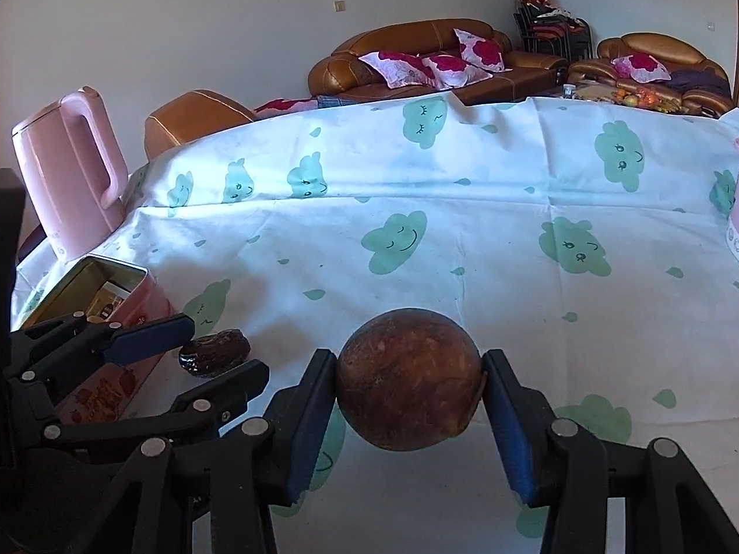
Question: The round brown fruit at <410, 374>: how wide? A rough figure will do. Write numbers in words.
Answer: Five centimetres

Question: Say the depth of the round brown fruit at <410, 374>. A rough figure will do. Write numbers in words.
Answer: Ten centimetres

